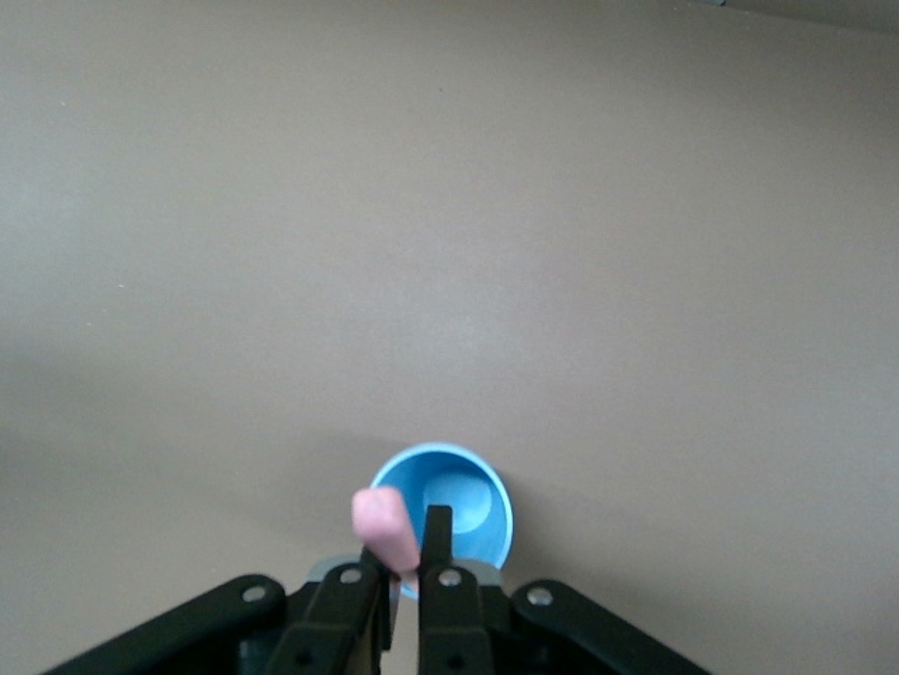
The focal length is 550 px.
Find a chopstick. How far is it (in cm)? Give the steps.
Pixel: (382, 530)
Opposite edges: (364, 546), (413, 530)
Apparent size = √((413 − 364)² + (546 − 530)²) = 52 px
Actual size ≈ 1.1 cm
Depth = focal length × actual size / apparent size = 550 × 1.1 / 52 = 11.6 cm
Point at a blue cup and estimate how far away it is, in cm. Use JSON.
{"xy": [476, 495], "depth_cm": 36.5}
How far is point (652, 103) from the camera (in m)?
0.404
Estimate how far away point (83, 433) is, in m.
0.420
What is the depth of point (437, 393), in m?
0.393
